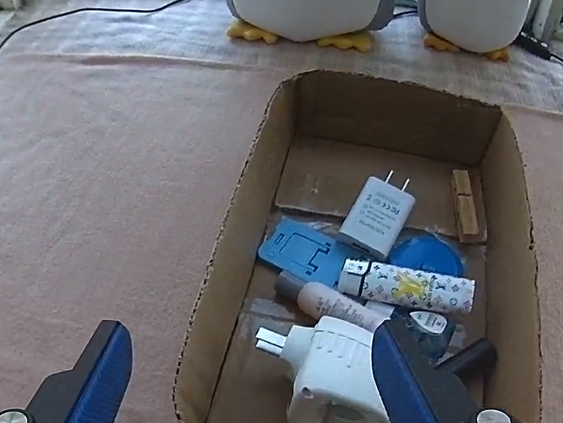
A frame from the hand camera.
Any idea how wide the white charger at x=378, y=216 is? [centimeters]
The white charger at x=378, y=216: about 3.5 centimeters.
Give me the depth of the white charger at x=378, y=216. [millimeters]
Close to 294 millimeters.
